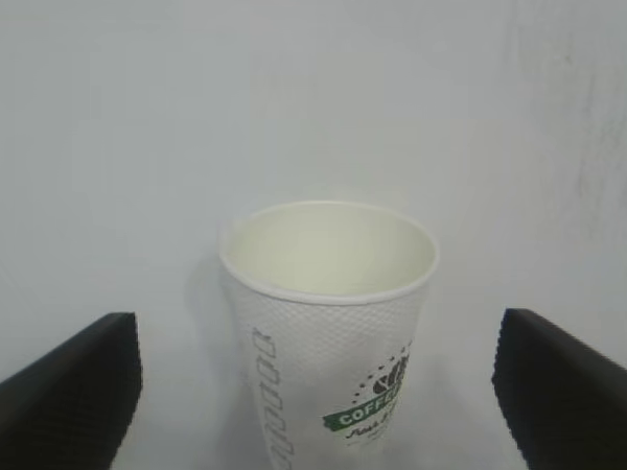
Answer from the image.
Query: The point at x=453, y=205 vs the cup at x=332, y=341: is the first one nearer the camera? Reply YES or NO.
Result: NO.
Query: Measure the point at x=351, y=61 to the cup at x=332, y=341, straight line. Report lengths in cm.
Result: 12.9
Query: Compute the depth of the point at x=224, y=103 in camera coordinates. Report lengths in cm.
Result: 26.3
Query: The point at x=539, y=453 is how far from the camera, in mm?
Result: 99
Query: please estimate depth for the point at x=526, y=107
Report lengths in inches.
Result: 9.4
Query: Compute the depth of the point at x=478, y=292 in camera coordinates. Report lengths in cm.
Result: 27.2
